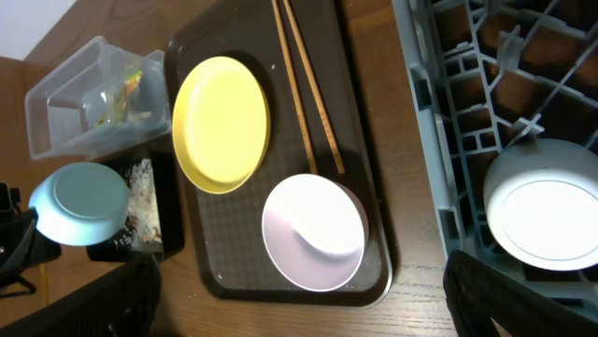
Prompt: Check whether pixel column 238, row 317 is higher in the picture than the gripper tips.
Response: no

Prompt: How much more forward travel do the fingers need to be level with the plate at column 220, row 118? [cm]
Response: about 34.9 centimeters

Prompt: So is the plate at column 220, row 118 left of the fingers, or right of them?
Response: left

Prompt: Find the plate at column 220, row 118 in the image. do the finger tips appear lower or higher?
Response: lower

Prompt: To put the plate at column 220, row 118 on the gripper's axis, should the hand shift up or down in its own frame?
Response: down

